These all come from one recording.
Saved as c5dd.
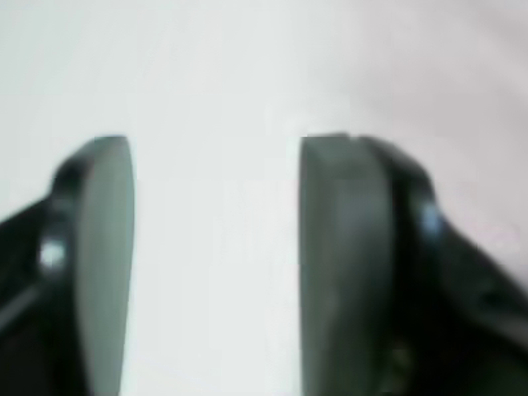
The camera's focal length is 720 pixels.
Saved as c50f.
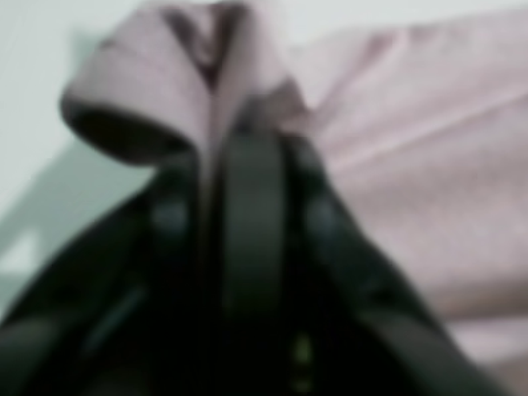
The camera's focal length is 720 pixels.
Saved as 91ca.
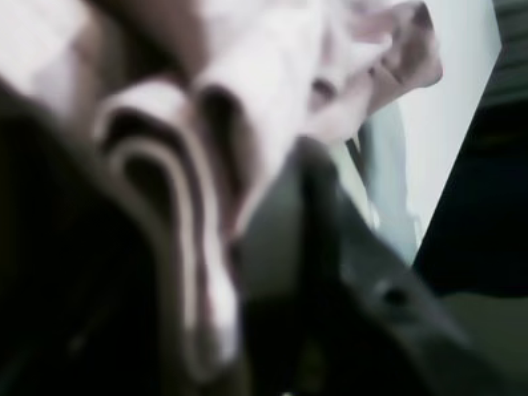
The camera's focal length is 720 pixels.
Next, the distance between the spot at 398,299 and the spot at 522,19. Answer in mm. 762 mm
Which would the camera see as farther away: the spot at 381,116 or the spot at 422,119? the spot at 422,119
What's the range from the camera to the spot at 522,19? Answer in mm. 778 mm
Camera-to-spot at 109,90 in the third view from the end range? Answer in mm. 342 mm
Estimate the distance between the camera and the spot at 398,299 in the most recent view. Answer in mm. 87 mm
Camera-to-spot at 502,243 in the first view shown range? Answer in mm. 231 mm
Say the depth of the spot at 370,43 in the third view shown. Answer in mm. 323 mm
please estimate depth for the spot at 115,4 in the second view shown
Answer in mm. 253 mm
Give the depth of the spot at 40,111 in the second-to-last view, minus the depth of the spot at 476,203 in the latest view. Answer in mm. -518 mm
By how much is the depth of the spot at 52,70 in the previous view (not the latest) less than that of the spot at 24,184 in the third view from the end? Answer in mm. 99 mm
